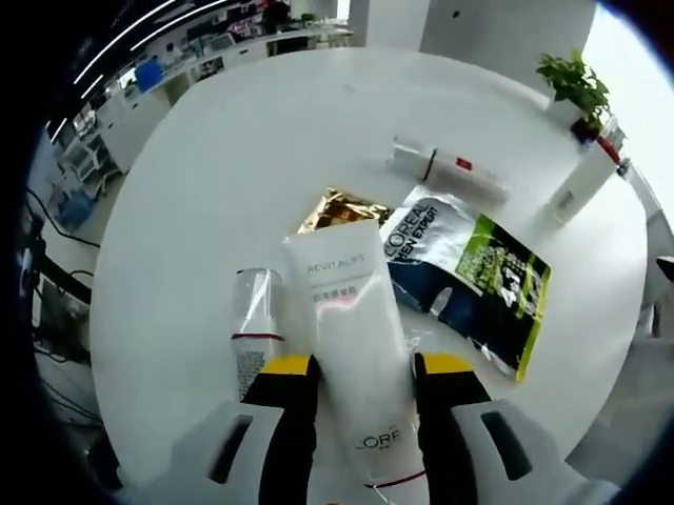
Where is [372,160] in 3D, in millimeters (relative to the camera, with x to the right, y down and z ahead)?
(13, -99, 208)

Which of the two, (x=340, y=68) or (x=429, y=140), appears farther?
(x=340, y=68)

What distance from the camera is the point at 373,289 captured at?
104 millimetres

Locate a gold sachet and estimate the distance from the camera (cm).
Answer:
(339, 208), 17.6 cm

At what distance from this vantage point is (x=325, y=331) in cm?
10.1

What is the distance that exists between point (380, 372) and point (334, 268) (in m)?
0.055

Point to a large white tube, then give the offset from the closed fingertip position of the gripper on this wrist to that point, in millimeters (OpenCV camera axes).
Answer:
[353, 316], offset (0, -24, -23)

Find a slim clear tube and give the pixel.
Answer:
(254, 326)

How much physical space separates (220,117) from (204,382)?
1.252ft

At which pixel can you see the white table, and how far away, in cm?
(210,158), 20.9 cm

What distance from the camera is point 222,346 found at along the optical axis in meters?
0.121

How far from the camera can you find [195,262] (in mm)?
147

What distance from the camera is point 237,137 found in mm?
228

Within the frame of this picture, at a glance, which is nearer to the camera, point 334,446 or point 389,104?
point 334,446

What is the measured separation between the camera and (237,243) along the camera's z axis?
157 millimetres

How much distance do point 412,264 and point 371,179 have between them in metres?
0.091

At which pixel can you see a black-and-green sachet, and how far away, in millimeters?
(475, 278), 151 millimeters

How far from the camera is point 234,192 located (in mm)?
183

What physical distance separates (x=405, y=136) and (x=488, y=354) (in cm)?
24.4

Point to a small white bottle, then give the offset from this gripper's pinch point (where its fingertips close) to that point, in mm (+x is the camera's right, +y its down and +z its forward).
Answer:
(442,167), offset (77, -132, 53)

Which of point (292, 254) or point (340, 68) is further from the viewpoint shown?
point (340, 68)

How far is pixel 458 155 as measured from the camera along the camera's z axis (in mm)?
228

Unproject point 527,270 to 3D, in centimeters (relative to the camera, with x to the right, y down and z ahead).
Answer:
(15.0, 1.0, 15.8)
